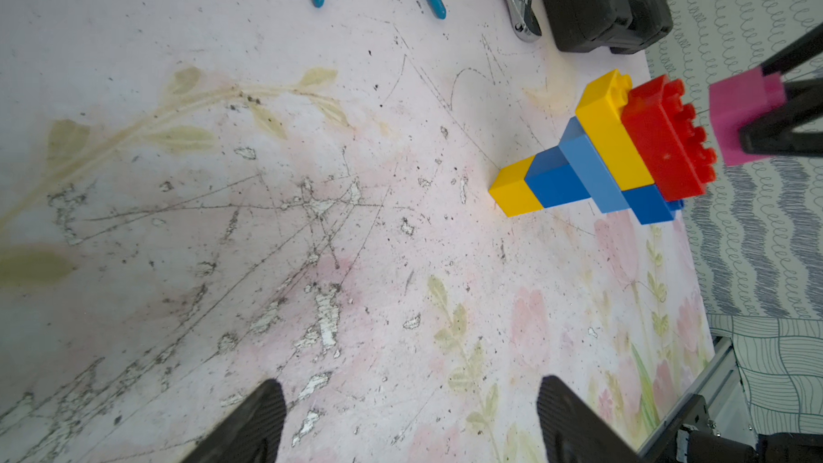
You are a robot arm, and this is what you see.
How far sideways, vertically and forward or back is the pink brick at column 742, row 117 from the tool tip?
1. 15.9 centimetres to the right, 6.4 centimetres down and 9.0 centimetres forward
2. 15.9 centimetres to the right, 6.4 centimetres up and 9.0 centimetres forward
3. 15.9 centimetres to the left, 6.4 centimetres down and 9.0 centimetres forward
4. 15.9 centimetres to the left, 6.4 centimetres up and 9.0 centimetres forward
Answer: 2
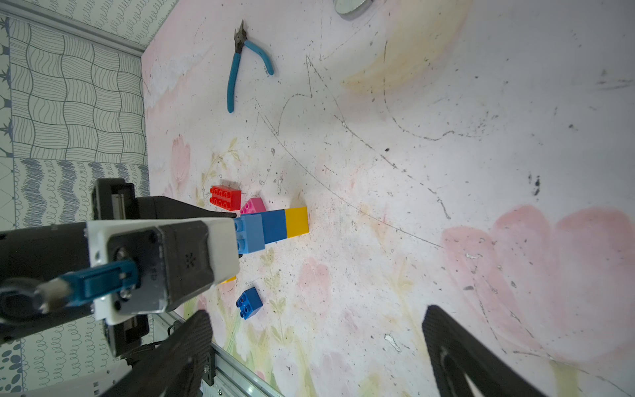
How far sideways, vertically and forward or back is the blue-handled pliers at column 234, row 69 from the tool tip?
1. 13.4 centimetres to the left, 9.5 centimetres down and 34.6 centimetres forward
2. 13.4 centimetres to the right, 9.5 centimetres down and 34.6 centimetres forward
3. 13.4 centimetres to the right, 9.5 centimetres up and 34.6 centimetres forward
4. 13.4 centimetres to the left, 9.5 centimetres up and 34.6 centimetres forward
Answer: 4
